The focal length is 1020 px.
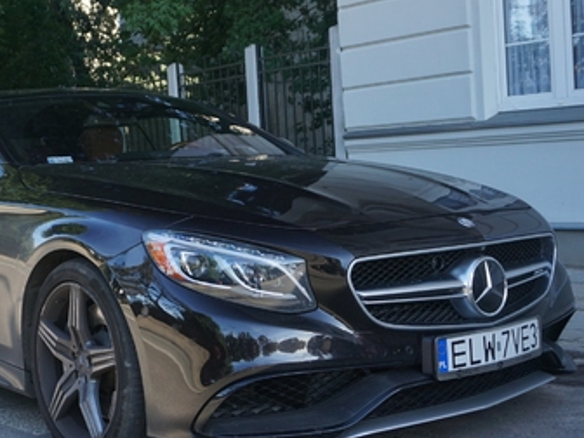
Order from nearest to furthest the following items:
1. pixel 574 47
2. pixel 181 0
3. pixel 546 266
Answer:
pixel 546 266
pixel 574 47
pixel 181 0

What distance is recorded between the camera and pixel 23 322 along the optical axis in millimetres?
4212

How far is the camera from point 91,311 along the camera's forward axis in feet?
12.9

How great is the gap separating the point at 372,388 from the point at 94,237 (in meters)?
1.18

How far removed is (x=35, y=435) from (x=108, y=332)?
0.96 m

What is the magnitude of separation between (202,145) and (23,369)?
4.93 feet

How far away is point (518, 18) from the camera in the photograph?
354 inches

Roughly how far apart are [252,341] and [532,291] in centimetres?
134

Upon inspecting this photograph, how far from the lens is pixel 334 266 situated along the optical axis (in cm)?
347

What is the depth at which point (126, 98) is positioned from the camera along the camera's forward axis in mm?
5387

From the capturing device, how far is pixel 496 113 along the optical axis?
9035mm

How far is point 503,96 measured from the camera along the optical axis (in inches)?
356

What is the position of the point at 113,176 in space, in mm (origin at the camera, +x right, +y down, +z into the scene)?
(-745, -178, 4213)

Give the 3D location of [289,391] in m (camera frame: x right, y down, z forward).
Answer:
(-0.01, 0.59, 3.46)

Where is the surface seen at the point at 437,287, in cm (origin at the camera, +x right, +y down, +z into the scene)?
(51, 24, 366)

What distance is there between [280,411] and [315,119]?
25.4 feet

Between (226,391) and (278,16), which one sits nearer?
(226,391)

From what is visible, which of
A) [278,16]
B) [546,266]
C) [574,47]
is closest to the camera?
[546,266]

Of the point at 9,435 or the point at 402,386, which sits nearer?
the point at 402,386

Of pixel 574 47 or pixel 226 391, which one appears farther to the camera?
pixel 574 47

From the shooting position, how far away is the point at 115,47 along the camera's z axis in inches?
826

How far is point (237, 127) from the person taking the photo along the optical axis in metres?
5.57

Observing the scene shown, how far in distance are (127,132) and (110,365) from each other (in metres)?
1.60
